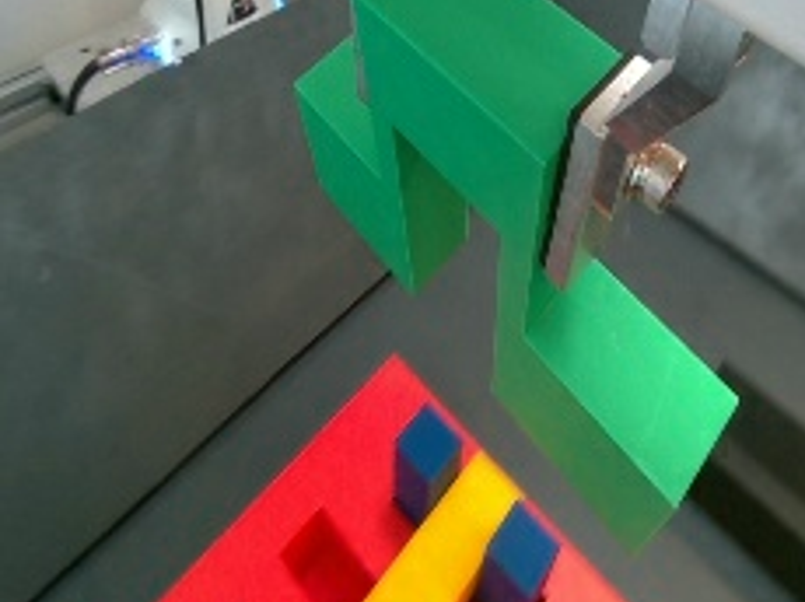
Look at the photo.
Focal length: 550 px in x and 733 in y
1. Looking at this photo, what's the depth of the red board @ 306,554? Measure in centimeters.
36.7 centimetres
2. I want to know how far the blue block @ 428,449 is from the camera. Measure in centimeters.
32.1 centimetres
